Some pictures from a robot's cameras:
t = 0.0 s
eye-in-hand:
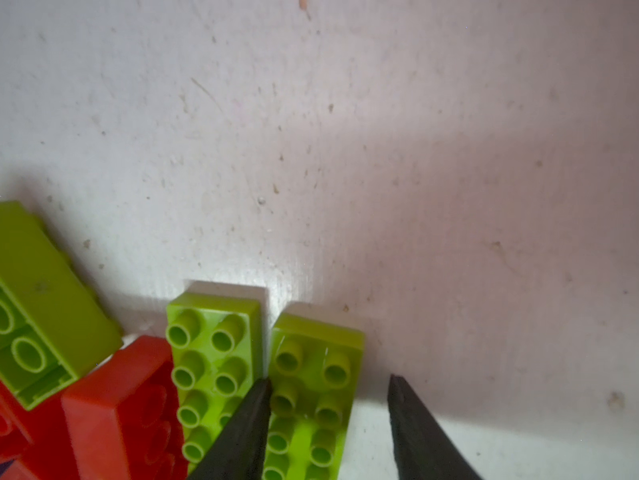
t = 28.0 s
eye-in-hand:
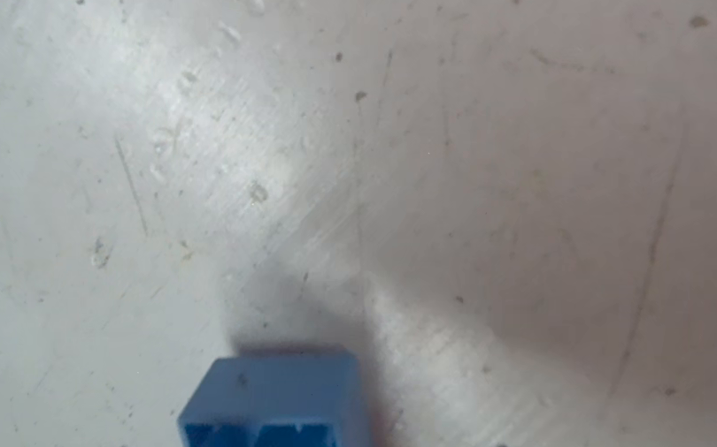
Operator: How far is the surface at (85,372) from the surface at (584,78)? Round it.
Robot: around 5 in
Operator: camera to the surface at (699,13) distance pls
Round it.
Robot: around 4 in
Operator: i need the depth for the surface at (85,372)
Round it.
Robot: around 6 in
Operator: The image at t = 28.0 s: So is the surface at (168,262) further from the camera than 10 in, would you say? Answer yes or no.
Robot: no
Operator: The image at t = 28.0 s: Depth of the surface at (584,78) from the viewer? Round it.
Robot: around 4 in
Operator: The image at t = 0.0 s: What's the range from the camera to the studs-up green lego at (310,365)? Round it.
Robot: around 4 in
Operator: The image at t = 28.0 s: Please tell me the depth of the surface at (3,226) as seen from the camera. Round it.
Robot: around 5 in
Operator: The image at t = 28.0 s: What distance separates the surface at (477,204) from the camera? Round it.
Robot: around 4 in
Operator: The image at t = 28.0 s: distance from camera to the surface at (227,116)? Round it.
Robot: around 5 in
